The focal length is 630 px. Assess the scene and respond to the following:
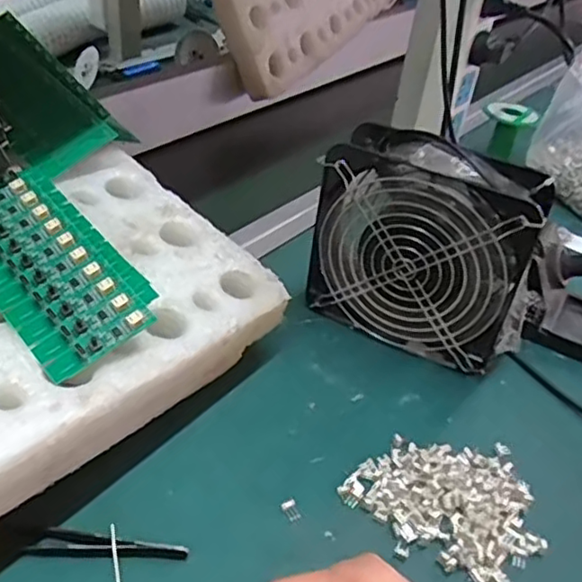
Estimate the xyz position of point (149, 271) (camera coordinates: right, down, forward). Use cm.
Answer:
(-9.1, -1.3, 40.4)

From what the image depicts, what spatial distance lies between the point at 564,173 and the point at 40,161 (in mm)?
539

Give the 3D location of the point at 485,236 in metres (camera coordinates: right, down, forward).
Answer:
(0.126, -0.036, 0.411)

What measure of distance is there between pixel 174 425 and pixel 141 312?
100mm

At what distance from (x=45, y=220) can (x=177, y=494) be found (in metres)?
0.181

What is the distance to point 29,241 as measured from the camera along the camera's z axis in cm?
36.4

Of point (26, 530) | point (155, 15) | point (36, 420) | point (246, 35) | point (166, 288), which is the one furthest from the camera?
point (155, 15)

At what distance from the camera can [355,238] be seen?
46.0cm

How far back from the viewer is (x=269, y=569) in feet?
1.130

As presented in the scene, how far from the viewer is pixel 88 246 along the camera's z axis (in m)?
0.367

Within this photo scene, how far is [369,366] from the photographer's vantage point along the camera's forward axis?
47.7 centimetres

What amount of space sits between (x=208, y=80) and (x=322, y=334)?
383 millimetres

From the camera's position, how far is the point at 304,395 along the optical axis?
0.444 m

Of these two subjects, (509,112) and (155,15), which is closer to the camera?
(509,112)

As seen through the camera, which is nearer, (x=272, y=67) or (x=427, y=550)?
(x=427, y=550)

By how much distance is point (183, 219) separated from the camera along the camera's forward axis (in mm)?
460

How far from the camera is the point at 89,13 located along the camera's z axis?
0.904 metres

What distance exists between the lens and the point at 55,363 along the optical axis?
0.323 metres

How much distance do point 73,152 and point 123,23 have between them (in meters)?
0.540

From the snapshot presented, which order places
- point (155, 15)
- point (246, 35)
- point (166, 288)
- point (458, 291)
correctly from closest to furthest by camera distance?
point (166, 288) < point (458, 291) < point (246, 35) < point (155, 15)

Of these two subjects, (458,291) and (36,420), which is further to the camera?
(458,291)

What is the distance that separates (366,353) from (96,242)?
0.727ft

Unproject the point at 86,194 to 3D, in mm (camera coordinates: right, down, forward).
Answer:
(-146, -69, 445)
